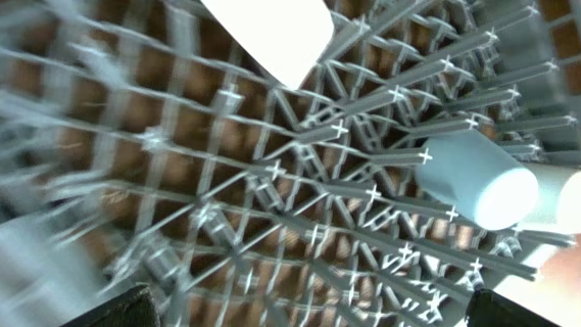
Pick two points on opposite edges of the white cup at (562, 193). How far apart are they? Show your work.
Actual span ≈ 5.9 cm
Opposite edges: (558, 232), (565, 167)
Apparent span = √((565 - 558)² + (232 - 167)²) = 65 px
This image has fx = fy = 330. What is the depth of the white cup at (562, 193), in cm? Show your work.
Distance = focal length · actual span / apparent span = 330 · 5.9 / 65 = 30.0 cm
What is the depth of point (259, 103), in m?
0.29
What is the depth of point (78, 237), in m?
0.25
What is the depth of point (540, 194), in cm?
30.1
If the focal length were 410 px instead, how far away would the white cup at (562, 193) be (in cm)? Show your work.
Distance = focal length · actual span / apparent span = 410 · 5.9 / 65 = 37.2 cm
